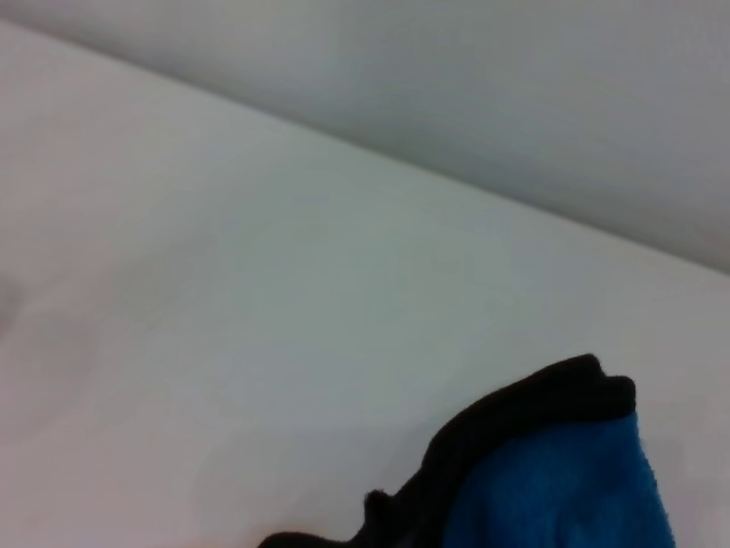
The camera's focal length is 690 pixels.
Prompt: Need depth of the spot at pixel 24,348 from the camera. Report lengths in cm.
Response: About 26.9 cm

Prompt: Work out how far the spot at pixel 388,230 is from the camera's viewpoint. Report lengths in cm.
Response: About 30.7 cm

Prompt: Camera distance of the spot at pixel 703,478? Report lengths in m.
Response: About 0.206 m

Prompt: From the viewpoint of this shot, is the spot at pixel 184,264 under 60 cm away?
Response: Yes

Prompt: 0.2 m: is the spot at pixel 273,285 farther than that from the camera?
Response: Yes

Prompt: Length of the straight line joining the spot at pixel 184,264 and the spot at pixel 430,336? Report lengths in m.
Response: About 0.115 m

